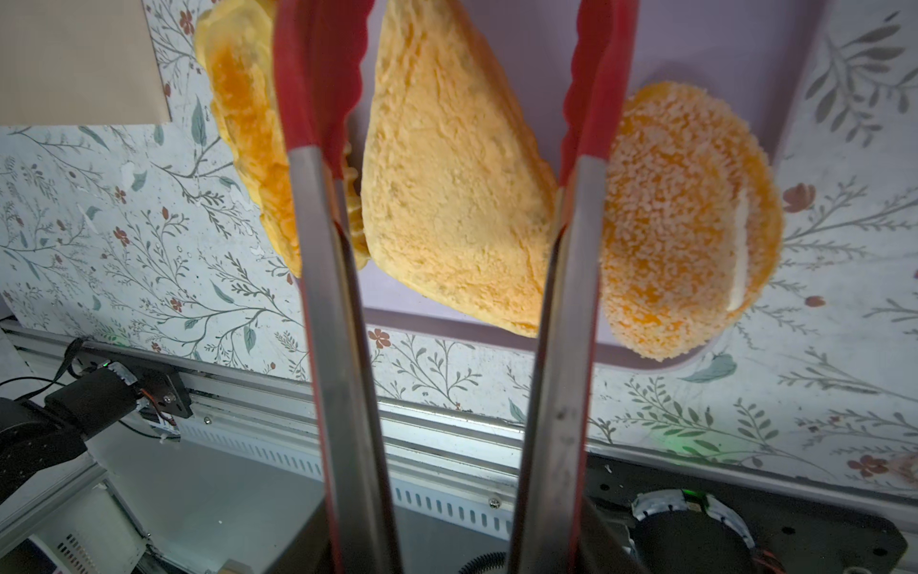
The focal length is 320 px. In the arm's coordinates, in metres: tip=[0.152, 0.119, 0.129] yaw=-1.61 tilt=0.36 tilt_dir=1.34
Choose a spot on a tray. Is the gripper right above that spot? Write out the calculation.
Tray: pixel (728, 46)
Going straight down, the gripper lands at: (505, 325)
Gap right in the picture ≈ 0.075 m
Gap up in the picture ≈ 0.114 m
Picture right, in the arm's axes = (cos(yaw), sin(yaw)) = (cos(-1.61), sin(-1.61)) = (-0.039, -0.999)
Picture up, in the arm's axes = (-sin(yaw), cos(yaw)) = (0.999, -0.039)
Move = gap right * picture right + gap up * picture up = 0.075 * (-0.039, -0.999) + 0.114 * (0.999, -0.039) = (0.111, -0.079) m
Goal = tip + move = (0.152, 0.119) + (0.111, -0.079) = (0.263, 0.040) m
Distance to move = sqrt(0.111^2 + (-0.079)^2) = 0.136 m
Lined up (within 0.02 m)? 0.136 >= 0.02, so no
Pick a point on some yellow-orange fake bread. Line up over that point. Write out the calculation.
Yellow-orange fake bread: pixel (690, 160)
Going straight down, the gripper lands at: (505, 325)
Gap right in the picture ≈ 0.059 m
Gap up in the picture ≈ 0.076 m
Picture right, in the arm's axes = (cos(yaw), sin(yaw)) = (cos(-1.61), sin(-1.61)) = (-0.039, -0.999)
Picture up, in the arm's axes = (-sin(yaw), cos(yaw)) = (0.999, -0.039)
Move = gap right * picture right + gap up * picture up = 0.059 * (-0.039, -0.999) + 0.076 * (0.999, -0.039) = (0.074, -0.062) m
Goal = tip + move = (0.152, 0.119) + (0.074, -0.062) = (0.226, 0.057) m
Distance to move = sqrt(0.074^2 + (-0.062)^2) = 0.097 m
Lined up to begin with (within 0.02 m)? 0.097 >= 0.02, so no
